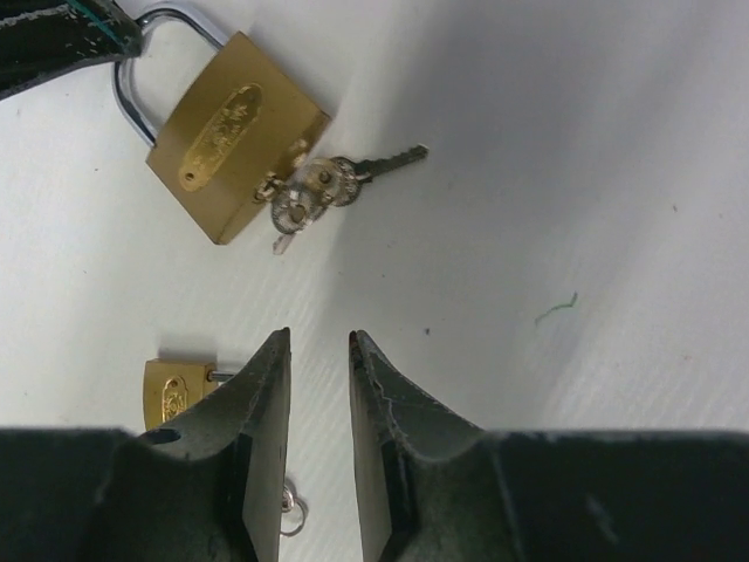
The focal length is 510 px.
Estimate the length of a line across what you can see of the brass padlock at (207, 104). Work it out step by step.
True size ≈ 6.7 cm
Edges: (149, 166), (260, 50)
Apparent size = sqrt((260 - 149)^2 + (166 - 50)^2) = 161 px
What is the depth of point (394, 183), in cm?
19.2
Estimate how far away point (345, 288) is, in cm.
20.2
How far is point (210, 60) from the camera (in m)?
0.197
